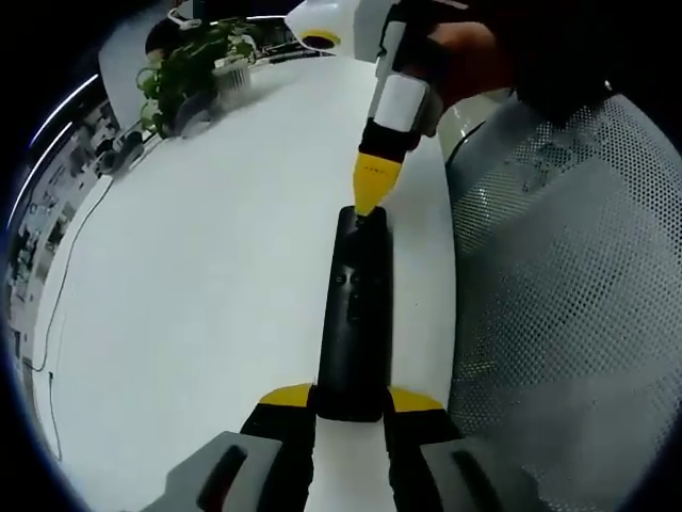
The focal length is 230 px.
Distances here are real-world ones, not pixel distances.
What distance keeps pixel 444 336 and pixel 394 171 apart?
0.107m

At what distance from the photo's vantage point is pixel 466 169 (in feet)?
0.606

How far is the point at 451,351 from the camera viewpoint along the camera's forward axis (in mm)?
130

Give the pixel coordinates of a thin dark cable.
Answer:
[52, 316]

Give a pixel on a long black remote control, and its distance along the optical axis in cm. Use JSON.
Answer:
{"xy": [355, 315], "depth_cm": 12.9}

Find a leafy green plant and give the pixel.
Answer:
(187, 64)

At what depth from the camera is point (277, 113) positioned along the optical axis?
1.017ft

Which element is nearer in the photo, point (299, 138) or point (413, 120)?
point (413, 120)

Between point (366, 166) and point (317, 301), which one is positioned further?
point (317, 301)

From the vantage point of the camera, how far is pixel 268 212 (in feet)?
0.615

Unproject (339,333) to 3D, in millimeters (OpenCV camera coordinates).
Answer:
(-7, 34, 126)

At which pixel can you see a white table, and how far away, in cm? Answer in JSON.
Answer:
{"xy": [203, 299], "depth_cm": 14.8}

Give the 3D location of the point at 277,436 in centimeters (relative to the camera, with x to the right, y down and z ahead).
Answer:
(-2.7, 5.8, 6.2)

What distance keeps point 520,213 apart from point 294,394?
0.171 m

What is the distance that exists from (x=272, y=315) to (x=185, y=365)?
3.26 inches

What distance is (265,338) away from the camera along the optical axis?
0.445 ft

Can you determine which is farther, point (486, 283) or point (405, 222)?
point (405, 222)

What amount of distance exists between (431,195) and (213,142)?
34.9 centimetres

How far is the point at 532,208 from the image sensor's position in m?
0.104

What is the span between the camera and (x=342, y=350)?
0.396 feet

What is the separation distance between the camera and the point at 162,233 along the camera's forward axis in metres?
0.184
